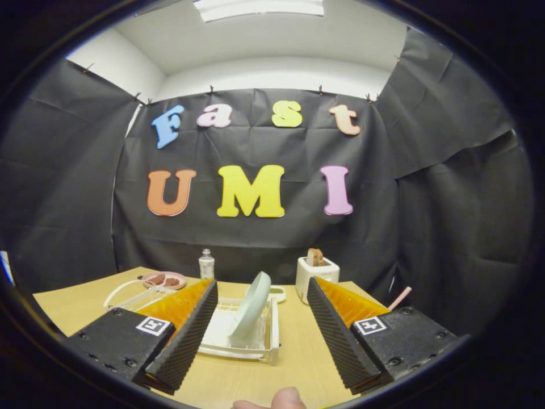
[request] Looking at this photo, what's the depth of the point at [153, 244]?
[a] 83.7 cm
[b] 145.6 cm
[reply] a
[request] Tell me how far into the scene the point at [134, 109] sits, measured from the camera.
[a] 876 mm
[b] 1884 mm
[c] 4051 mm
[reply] a
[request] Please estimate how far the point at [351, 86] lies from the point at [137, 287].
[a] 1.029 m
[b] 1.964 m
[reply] b
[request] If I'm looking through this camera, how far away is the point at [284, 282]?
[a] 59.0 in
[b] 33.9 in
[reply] b
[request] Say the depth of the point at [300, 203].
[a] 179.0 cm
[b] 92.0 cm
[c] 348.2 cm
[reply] b
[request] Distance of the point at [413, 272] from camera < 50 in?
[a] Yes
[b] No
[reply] a
